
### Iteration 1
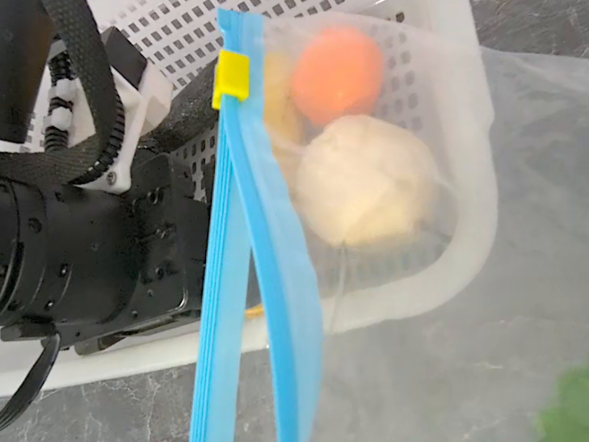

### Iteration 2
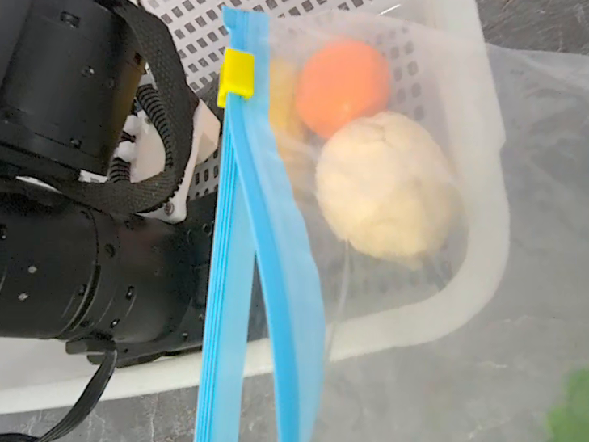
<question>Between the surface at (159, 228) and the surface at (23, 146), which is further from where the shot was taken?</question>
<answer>The surface at (159, 228)</answer>
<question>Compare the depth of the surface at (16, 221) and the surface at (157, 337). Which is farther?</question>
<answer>The surface at (157, 337)</answer>
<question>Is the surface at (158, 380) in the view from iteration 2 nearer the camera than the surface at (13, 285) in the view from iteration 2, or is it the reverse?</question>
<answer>The surface at (13, 285) in the view from iteration 2</answer>
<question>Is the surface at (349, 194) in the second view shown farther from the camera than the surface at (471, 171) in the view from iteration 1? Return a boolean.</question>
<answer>True</answer>
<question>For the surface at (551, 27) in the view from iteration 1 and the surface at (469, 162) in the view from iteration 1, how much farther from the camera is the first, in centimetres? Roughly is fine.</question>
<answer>Approximately 11 centimeters</answer>
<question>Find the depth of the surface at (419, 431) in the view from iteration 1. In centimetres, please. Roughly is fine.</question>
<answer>Approximately 29 centimeters</answer>
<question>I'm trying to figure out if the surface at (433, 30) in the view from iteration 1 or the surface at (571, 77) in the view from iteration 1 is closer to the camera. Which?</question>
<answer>The surface at (433, 30) in the view from iteration 1</answer>
